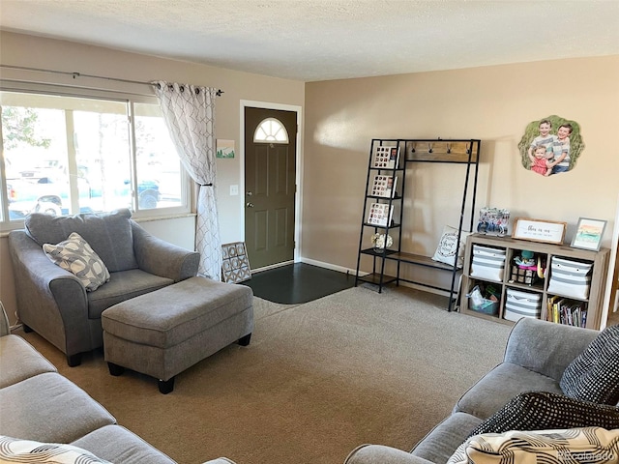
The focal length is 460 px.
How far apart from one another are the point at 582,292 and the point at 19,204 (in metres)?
4.59

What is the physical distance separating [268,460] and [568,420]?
1504 mm

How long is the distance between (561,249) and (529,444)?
10.3 feet

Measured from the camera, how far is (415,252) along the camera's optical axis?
4996 millimetres

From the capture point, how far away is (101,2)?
8.46ft

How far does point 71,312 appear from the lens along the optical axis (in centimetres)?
305

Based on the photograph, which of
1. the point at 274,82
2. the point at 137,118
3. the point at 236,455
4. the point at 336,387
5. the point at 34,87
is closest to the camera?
the point at 236,455

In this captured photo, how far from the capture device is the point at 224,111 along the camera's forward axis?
16.1 feet

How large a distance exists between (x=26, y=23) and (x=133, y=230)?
173 cm

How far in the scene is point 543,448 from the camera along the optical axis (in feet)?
3.38

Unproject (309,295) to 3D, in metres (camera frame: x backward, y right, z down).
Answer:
(-4.72, 0.00, 0.65)

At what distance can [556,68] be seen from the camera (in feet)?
12.9

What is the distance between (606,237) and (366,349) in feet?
7.39

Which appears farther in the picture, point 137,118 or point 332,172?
point 332,172

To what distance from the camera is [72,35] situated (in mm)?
3475

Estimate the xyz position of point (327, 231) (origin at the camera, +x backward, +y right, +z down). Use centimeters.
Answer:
(-579, 23, -1)

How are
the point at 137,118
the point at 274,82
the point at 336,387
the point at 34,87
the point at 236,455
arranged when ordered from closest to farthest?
the point at 236,455
the point at 336,387
the point at 34,87
the point at 137,118
the point at 274,82

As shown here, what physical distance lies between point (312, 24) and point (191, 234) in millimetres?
2672

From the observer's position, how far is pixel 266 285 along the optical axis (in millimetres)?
5016

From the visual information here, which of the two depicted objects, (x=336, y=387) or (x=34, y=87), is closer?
(x=336, y=387)

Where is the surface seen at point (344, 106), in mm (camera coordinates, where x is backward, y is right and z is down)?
(-5371, 415, -1471)

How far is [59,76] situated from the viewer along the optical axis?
369 cm

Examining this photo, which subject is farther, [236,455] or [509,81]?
[509,81]
